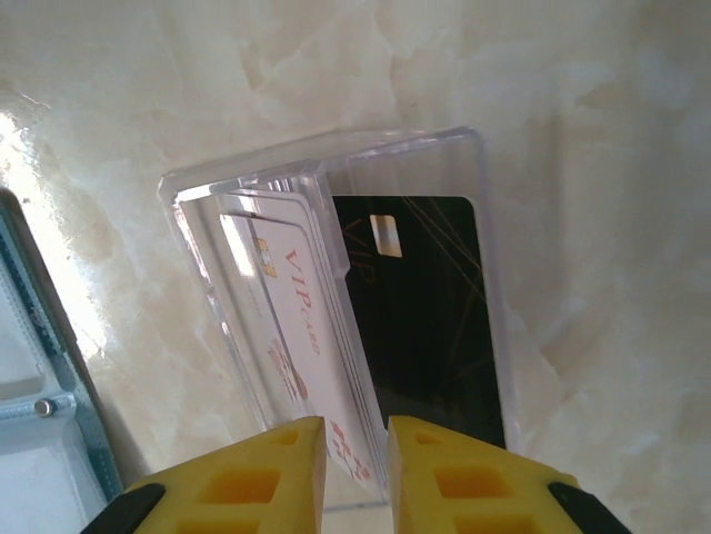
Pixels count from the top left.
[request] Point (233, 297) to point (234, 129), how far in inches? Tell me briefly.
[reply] Just about 2.2 inches.
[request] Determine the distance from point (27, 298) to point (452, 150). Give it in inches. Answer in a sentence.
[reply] It's about 5.9 inches.
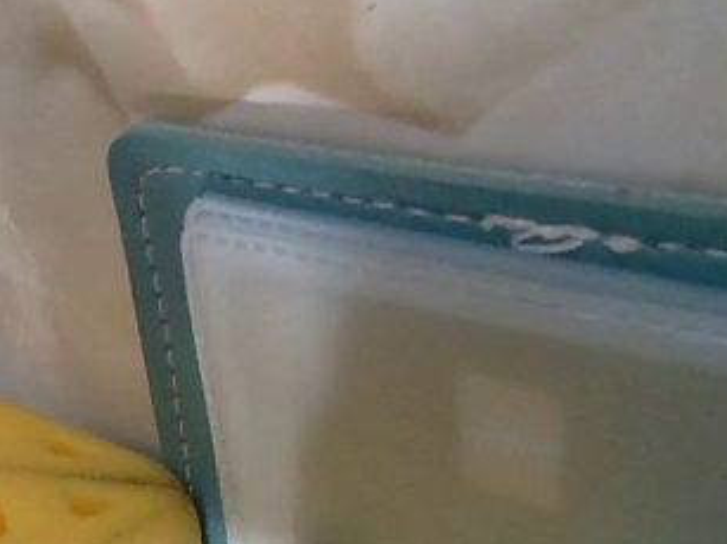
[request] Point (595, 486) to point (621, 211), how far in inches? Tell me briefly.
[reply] Just about 0.8 inches.
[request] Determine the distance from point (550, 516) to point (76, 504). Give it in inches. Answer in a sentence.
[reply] It's about 1.8 inches.
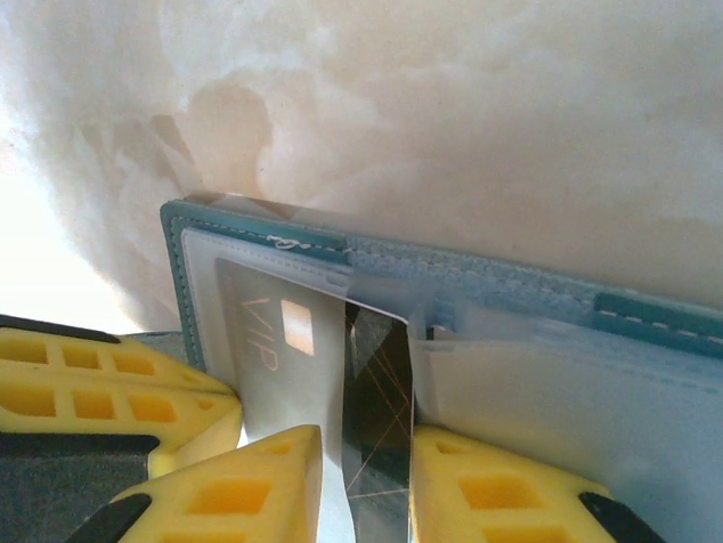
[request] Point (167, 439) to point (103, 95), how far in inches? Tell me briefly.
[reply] Just about 3.5 inches.
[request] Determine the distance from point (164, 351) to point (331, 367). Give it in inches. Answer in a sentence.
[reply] It's about 2.7 inches.
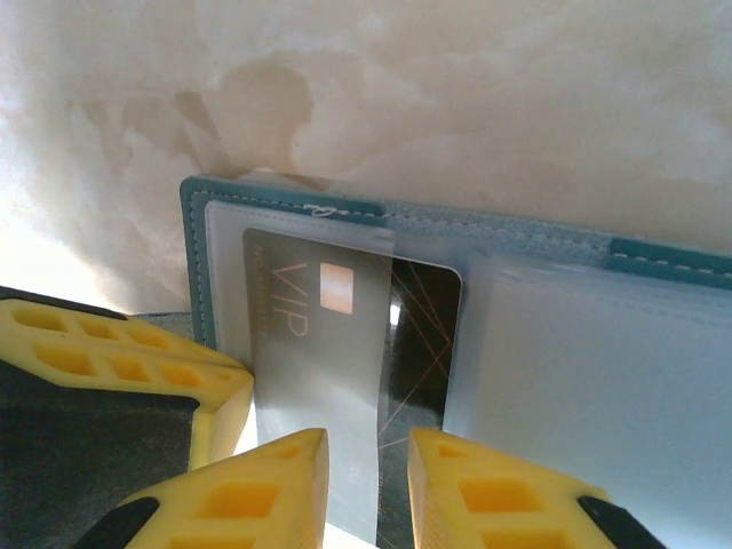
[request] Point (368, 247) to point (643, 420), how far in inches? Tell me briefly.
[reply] Just about 2.5 inches.
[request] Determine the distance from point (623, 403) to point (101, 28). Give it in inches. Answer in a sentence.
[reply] It's about 5.9 inches.
